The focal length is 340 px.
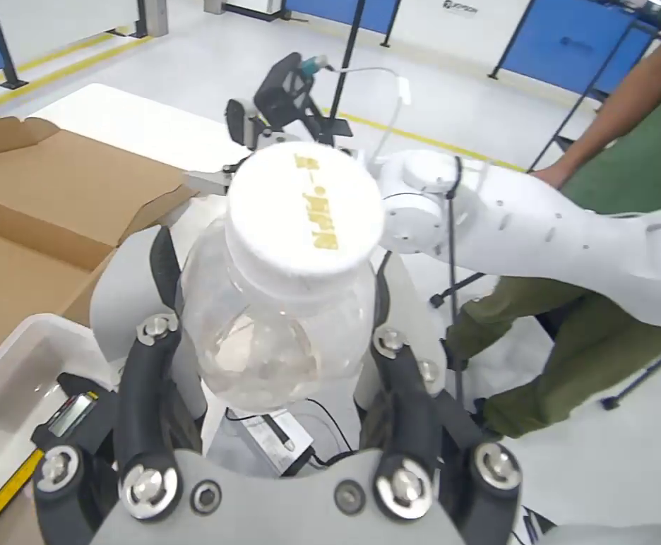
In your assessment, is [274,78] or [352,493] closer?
[352,493]

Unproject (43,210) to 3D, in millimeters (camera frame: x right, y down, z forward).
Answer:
(-368, -79, 382)

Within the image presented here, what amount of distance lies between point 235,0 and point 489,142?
3504 mm

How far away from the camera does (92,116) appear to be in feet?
2.079

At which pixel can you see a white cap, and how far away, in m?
(304, 215), 0.076 m

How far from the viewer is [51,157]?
503 mm

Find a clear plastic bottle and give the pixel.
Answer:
(285, 335)

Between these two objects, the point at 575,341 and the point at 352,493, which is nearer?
the point at 352,493

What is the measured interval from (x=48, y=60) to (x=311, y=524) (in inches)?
141.15

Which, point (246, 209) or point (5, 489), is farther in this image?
point (5, 489)

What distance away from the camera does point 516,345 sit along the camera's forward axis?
1562 millimetres

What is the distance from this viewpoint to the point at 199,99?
2.439 metres

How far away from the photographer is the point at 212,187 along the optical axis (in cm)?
33.8

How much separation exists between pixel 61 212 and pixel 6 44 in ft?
9.007

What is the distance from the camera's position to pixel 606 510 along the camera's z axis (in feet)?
3.870

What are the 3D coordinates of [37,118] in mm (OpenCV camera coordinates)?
(-538, -284, 535)

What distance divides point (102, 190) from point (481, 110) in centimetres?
392.9

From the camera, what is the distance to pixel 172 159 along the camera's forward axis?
617 millimetres

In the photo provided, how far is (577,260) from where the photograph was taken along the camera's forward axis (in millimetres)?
372
